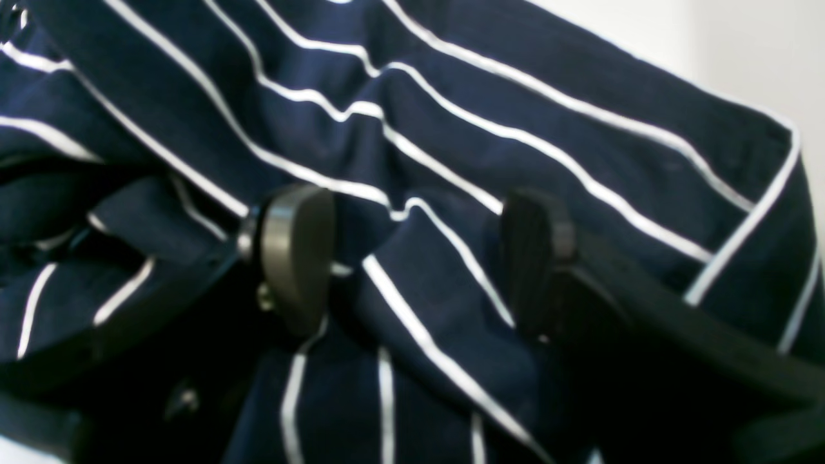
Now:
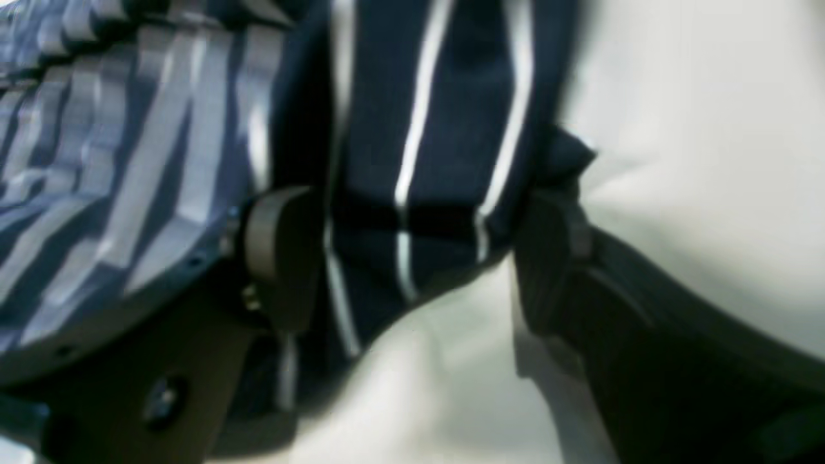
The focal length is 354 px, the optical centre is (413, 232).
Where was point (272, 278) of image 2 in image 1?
moved
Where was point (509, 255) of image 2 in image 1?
moved
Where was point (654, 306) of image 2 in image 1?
on the gripper
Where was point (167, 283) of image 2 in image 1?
on the gripper
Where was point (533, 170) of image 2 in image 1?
moved
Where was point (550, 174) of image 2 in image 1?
moved
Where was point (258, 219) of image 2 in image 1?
moved
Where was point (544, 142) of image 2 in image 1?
moved
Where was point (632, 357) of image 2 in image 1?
on the gripper
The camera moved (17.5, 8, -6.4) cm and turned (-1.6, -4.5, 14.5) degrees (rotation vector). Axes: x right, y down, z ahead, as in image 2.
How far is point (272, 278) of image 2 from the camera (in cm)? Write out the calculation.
In image 1: it moved, so can't triangulate
Depth by eye ≈ 7.9 cm
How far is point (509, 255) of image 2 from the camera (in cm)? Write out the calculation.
In image 1: it moved, so can't triangulate
Depth by eye ≈ 10.2 cm
